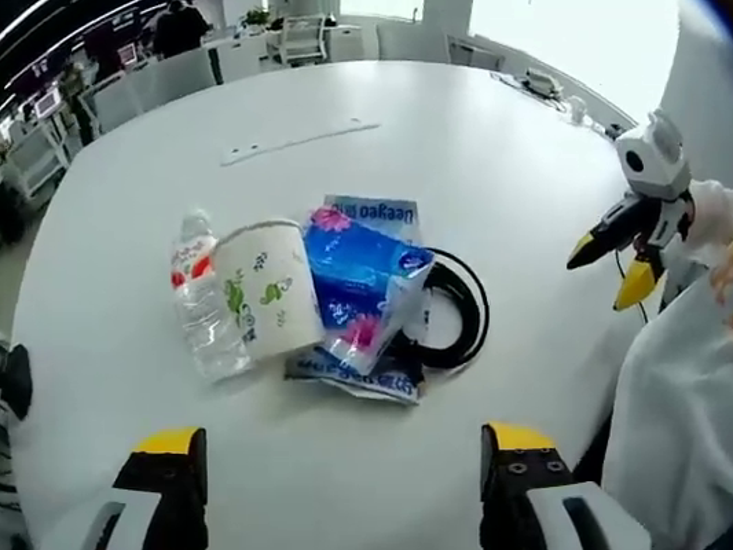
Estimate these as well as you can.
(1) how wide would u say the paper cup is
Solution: About 5.6 cm, judging by the image.
